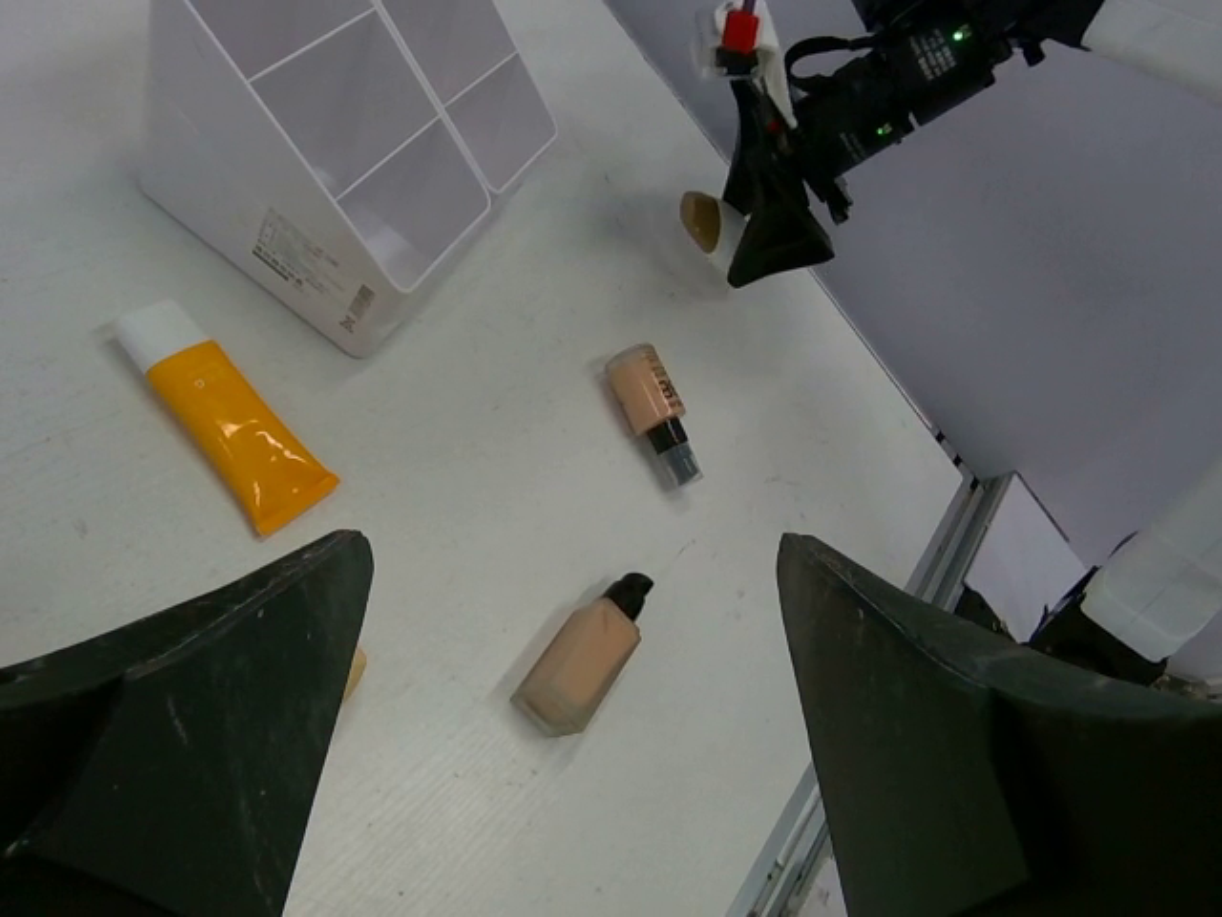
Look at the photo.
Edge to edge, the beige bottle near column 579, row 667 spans 3.7 centimeters.
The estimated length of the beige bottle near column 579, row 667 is 10.2 centimeters.
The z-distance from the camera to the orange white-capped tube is 34.5 centimeters.
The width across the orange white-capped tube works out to 3.4 centimeters.
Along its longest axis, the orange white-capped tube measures 11.8 centimeters.
